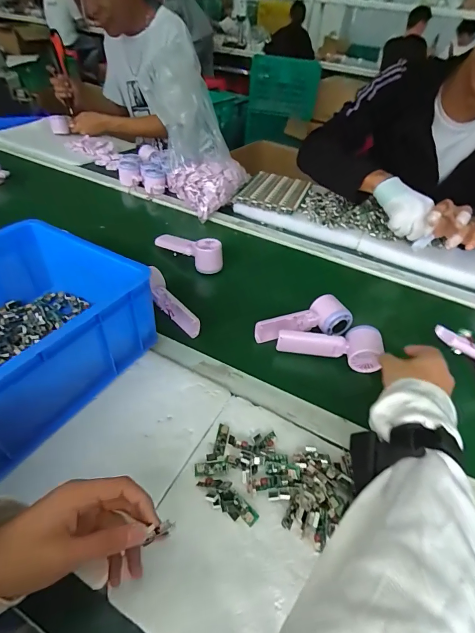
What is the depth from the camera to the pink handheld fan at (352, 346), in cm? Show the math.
Opposite edges: (280, 330), (380, 357)
Physical size across the view ≈ 16.5 cm
Apparent size = √((380 - 280)² + (357 - 330)²) = 104 px
Focal length ≈ 340 px
Depth = focal length · physical size / apparent size = 340 · 16.5 / 104 = 53.9 cm
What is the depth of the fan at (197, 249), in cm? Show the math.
Opposite edges: (154, 244), (222, 249)
Physical size across the view ≈ 14.2 cm
Apparent size = √((222 - 154)² + (249 - 244)²) = 68 px
Depth = focal length · physical size / apparent size = 340 · 14.2 / 68 = 71.0 cm
